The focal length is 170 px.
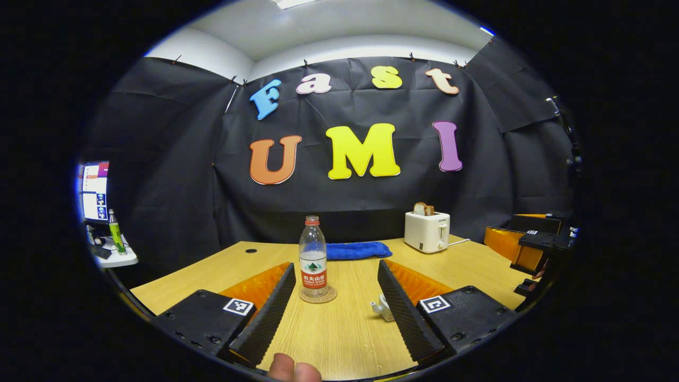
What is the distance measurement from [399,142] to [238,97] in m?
1.060

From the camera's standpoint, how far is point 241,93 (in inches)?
31.98

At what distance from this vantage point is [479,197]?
64.9cm

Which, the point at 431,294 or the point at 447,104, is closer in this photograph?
the point at 431,294

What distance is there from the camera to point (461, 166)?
0.655 meters

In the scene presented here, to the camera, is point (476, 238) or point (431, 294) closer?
point (431, 294)

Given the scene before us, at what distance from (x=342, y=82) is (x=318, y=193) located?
0.691 m

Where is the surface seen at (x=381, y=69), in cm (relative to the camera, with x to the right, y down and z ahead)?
(25.1, -82.5, 70.7)

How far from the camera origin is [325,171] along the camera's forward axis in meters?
0.691

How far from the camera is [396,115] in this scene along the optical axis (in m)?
0.685

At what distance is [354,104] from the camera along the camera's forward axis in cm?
70.7

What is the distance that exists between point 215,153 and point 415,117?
3.490ft

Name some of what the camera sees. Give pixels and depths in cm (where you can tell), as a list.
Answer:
- side shelf (113, 257)
- clear water bottle (313, 257)
- blue towel (353, 250): 53.4 cm
- round coaster (318, 295): 28.4 cm
- white toaster (427, 231): 46.7 cm
- wooden table (339, 340)

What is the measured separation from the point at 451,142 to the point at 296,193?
0.767 metres

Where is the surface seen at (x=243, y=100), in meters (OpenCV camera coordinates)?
(-0.609, -0.685, 0.795)

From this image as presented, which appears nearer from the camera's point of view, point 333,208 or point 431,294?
point 431,294

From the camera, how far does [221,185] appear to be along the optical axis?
0.717m

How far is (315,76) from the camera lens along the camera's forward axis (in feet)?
2.482
